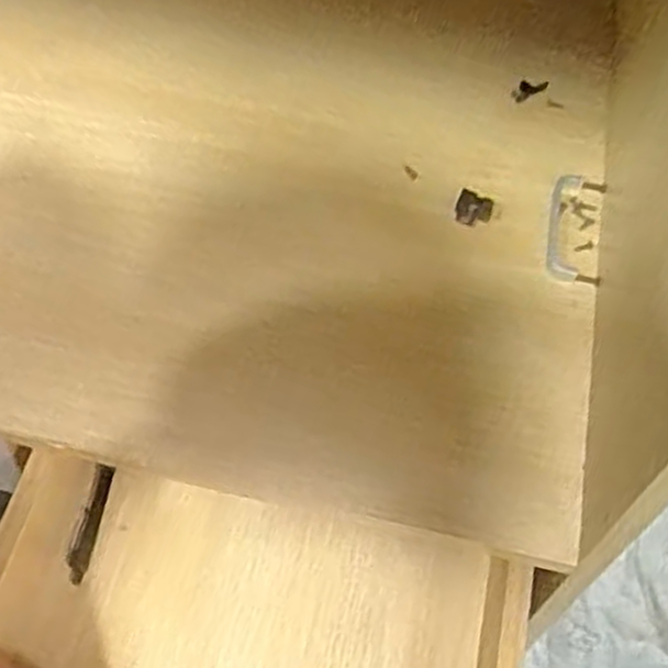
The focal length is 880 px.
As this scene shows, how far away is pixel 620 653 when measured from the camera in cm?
89.6

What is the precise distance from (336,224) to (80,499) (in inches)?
11.25

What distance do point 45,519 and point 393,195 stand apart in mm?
360

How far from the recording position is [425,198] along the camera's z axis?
690 mm

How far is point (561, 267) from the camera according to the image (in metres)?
0.66

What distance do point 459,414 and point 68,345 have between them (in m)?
0.27

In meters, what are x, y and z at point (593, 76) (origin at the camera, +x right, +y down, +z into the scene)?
(0.225, -0.223, 0.775)

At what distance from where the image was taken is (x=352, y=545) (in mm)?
640

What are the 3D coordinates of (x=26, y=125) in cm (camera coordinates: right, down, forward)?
(-24.5, -16.6, 70.1)

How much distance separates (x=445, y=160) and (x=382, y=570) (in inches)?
12.64

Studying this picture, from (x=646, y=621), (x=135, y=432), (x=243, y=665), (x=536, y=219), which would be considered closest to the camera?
(x=135, y=432)

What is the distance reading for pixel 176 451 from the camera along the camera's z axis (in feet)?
1.80

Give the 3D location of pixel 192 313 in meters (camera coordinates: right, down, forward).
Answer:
(-0.099, -0.014, 0.612)

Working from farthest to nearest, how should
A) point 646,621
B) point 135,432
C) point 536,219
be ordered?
point 646,621, point 536,219, point 135,432

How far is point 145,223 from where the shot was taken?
657 mm

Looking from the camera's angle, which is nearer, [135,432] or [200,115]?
[135,432]

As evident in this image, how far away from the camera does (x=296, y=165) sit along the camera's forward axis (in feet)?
2.29

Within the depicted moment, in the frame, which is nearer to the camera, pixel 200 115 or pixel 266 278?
pixel 266 278

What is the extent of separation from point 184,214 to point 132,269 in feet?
0.21

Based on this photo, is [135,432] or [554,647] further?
[554,647]

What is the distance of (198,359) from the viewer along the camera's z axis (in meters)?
0.59

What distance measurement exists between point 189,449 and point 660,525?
0.52m

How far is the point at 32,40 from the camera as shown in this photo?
2.517 ft
